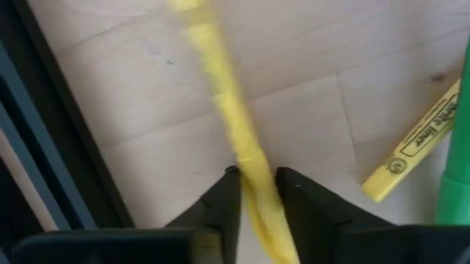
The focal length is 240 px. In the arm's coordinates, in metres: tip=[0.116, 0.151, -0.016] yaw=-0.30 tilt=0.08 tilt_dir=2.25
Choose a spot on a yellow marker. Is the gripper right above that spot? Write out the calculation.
Yellow marker: at (235, 125)
Going straight down, the gripper lands at: (259, 176)
Gap right in the picture ≈ -0.010 m
Gap up in the picture ≈ 0.027 m
Picture right, in the arm's axes = (cos(yaw), sin(yaw)) = (cos(-0.30), sin(-0.30)) = (0.955, -0.296)
Picture up, in the arm's axes = (-sin(yaw), cos(yaw)) = (0.296, 0.955)
Move = gap right × picture right + gap up × picture up = -0.010 × (0.955, -0.296) + 0.027 × (0.296, 0.955) = (-0.002, 0.029) m
New position = tip + move = (0.116, 0.151) + (-0.002, 0.029) = (0.114, 0.180) m
Distance to move = √((-0.002)² + 0.029²) = 0.029 m
Lined up (within 0.02 m)? 0.029 ≥ 0.02, so no
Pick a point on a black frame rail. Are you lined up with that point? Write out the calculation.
Black frame rail: at (44, 132)
Going straight down, the gripper lands at: (259, 176)
Gap right in the picture ≈ -0.085 m
Gap up in the picture ≈ 0.024 m
Picture right, in the arm's axes = (cos(yaw), sin(yaw)) = (cos(-0.30), sin(-0.30)) = (0.955, -0.296)
Picture up, in the arm's axes = (-sin(yaw), cos(yaw)) = (0.296, 0.955)
Move = gap right × picture right + gap up × picture up = -0.085 × (0.955, -0.296) + 0.024 × (0.296, 0.955) = (-0.074, 0.048) m
New position = tip + move = (0.116, 0.151) + (-0.074, 0.048) = (0.042, 0.199) m
Distance to move = √((-0.074)² + 0.048²) = 0.088 m
Lined up (within 0.02 m)? 0.088 ≥ 0.02, so no
